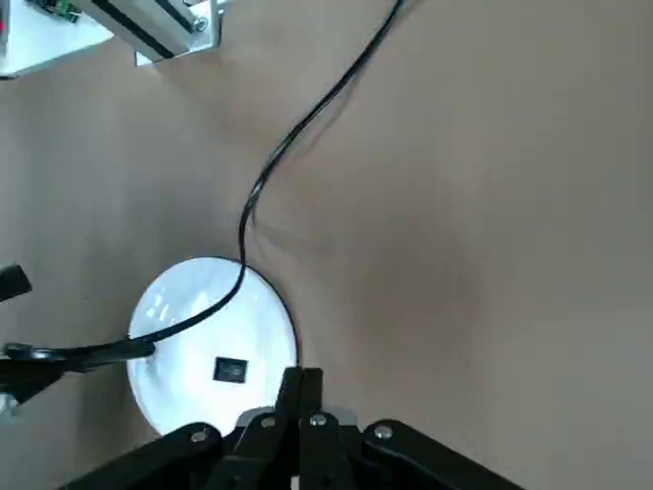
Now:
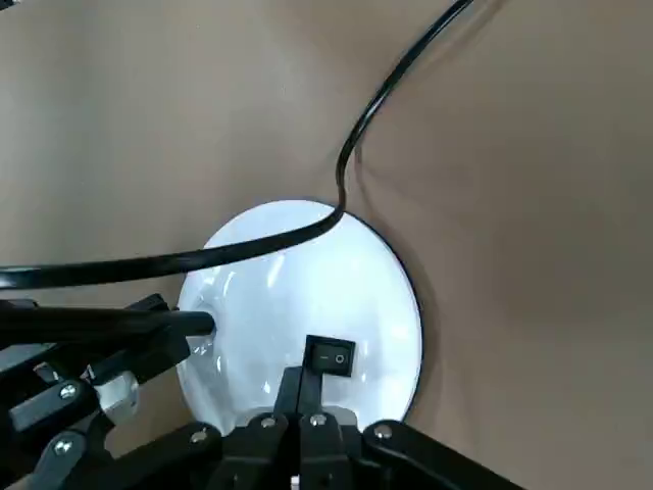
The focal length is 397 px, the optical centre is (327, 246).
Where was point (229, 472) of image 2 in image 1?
on the gripper
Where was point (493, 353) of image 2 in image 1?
[343, 359]
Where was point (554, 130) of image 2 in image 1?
[376, 204]
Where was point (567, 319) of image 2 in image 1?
[387, 332]
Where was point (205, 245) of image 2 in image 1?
[147, 291]
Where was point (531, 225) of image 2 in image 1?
[364, 270]
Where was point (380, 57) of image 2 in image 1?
[265, 149]
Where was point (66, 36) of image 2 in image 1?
[27, 120]
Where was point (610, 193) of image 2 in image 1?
[410, 247]
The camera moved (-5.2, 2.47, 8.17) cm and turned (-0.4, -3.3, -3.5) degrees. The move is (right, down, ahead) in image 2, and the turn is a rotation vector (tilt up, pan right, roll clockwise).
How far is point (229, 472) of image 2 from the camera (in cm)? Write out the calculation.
Same point in image 1: it moves with the camera, so can't triangulate
Depth ≈ 8.1 cm
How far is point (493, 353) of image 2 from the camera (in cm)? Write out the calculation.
Same point in image 1: (343, 359)
Lens distortion: small
Without the rotation = (343, 359) rotated by (0.4, 3.3, 3.5) degrees = (359, 358)
Parallax in x = 359 - 493 = -134 px
Pixels from centre = 359 - 327 = 32 px
Depth = (focal length × move right - pixels from centre × move ahead) / parallax = (397 × (-5.2) - 32 × 8.17) / (-134) = (-2064.4 - 261.44) / (-134) = -2325.84 / (-134) = 17.4 cm
